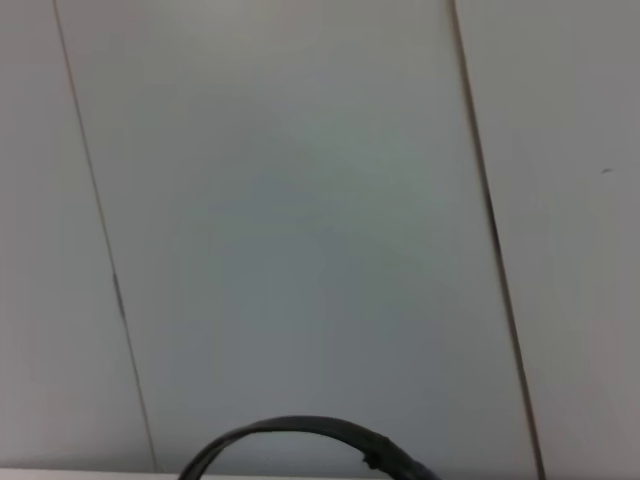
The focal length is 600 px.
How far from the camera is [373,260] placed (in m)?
0.49

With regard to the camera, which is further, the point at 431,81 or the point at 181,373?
the point at 181,373

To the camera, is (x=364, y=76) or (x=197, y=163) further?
(x=197, y=163)

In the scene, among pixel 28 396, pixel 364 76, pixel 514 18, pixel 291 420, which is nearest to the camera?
pixel 514 18

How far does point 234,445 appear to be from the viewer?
58.5cm

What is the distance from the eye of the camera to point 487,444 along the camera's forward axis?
0.48 metres

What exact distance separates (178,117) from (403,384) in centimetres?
31.1

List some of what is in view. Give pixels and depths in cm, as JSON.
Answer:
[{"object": "handle", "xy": [303, 423], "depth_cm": 54.8}]

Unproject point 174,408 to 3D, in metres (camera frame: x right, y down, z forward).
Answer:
(-0.154, 0.168, 0.615)

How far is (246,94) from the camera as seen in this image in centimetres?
52.3

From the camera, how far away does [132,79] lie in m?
0.57

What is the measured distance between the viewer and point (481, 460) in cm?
48.1

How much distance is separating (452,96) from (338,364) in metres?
0.24

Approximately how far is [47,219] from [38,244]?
32 mm

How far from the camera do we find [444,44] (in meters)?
0.44

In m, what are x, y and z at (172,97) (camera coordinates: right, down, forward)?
(-0.141, -0.132, 0.557)

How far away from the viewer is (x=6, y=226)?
0.67m

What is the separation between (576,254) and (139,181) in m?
0.40
